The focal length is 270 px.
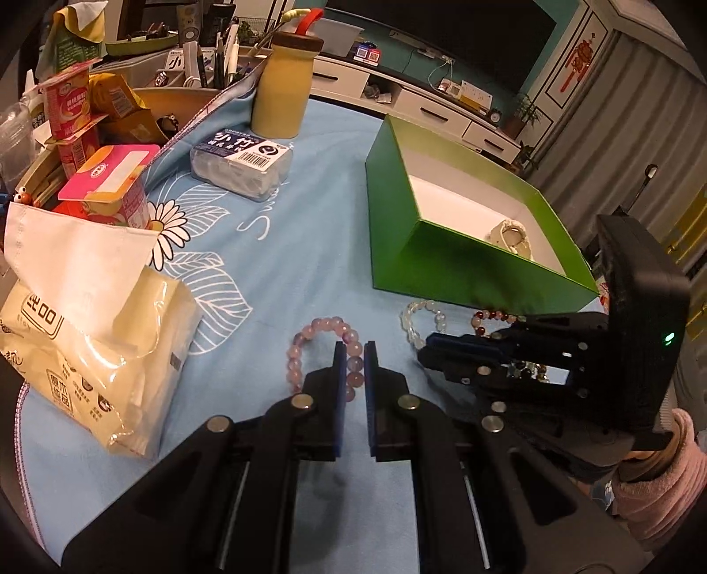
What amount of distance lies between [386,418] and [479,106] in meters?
2.43

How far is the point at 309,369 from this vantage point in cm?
15.5

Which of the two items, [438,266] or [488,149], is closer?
[438,266]

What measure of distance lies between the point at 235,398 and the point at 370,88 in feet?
6.23

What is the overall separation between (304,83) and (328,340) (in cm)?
29.0

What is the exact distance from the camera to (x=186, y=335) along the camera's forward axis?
12.0 centimetres

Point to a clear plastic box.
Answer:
(243,164)

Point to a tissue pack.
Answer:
(89,353)

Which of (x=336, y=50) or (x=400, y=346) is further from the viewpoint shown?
(x=336, y=50)

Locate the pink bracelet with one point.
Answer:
(309, 336)

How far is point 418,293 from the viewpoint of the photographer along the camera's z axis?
21.3 cm

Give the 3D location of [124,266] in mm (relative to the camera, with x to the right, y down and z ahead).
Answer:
(-93, -6, 81)

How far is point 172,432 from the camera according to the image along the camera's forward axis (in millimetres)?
102

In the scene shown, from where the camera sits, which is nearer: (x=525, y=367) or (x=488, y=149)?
(x=525, y=367)

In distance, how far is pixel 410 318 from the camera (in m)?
0.20

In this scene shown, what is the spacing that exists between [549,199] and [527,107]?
0.92m

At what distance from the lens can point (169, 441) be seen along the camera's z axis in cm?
9.9

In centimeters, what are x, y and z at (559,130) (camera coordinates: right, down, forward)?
(204.8, -149.8, 180.7)

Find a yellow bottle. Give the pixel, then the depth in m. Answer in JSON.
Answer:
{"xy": [285, 88], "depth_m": 0.251}

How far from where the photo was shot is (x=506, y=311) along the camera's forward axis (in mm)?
242

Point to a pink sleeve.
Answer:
(663, 477)

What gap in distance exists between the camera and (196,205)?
19.3 centimetres
